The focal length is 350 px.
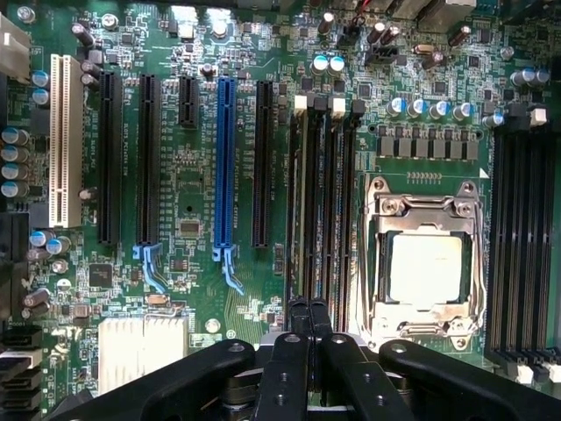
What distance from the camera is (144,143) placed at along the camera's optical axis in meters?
0.18

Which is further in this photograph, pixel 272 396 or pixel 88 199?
pixel 88 199

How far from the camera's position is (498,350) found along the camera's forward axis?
20.8 cm

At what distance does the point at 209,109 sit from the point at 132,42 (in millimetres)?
54

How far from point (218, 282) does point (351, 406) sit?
0.13 metres

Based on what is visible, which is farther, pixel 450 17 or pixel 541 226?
pixel 541 226

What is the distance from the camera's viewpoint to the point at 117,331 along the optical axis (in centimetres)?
18.1

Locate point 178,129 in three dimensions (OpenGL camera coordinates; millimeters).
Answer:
(-56, 47, -190)

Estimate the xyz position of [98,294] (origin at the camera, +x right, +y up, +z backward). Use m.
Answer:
(-0.100, -0.044, -0.189)

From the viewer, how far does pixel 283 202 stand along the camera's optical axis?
0.20 metres

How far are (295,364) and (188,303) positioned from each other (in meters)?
0.12

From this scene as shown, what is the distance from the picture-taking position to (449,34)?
0.20m

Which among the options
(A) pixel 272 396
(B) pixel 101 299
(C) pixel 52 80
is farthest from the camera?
(B) pixel 101 299

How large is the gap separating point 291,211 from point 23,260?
14.4 centimetres

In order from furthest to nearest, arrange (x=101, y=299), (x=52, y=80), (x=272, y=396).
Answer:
(x=101, y=299), (x=52, y=80), (x=272, y=396)

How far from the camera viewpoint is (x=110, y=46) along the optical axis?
18.5 cm

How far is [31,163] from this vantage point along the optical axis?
182 mm

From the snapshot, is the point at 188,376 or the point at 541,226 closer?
the point at 188,376

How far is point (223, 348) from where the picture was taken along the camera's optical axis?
10.3 cm

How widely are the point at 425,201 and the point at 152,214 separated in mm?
155

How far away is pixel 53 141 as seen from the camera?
169 mm

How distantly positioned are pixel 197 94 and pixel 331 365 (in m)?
0.15

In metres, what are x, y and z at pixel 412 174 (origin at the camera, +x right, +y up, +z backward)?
(0.078, 0.023, -0.203)
